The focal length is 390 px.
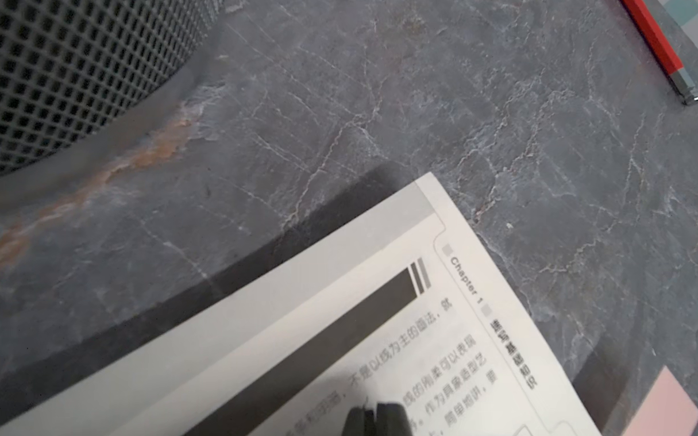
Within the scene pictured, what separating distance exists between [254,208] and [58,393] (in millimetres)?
64

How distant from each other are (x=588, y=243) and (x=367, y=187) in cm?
11.4

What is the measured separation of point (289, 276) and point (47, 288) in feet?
0.19

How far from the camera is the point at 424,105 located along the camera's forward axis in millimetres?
175

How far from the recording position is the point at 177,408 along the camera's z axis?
0.09m

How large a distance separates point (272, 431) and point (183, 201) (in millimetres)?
66

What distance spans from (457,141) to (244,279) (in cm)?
11.1

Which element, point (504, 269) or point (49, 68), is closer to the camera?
point (49, 68)

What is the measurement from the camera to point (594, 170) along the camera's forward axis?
0.20 m

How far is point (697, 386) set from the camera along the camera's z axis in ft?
0.55

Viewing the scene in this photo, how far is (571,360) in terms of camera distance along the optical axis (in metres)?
0.15

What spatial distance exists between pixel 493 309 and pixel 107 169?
12.5 cm

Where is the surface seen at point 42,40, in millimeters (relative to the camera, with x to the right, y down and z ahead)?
(-58, -32, 76)

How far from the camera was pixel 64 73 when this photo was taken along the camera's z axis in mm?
84

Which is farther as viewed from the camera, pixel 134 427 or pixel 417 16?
pixel 417 16

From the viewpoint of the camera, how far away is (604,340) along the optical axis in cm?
15.9

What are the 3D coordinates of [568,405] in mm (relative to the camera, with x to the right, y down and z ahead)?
(71, 56, 121)

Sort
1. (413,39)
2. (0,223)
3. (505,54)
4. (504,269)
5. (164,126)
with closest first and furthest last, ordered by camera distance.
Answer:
1. (0,223)
2. (164,126)
3. (504,269)
4. (413,39)
5. (505,54)

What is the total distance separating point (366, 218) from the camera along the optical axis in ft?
0.39

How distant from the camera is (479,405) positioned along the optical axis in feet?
0.37

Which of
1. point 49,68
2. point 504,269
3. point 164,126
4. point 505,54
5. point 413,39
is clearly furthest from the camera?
point 505,54

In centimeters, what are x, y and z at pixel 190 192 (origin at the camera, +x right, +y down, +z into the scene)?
(-4.8, -0.8, 12.1)

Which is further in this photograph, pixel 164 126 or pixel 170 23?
pixel 164 126
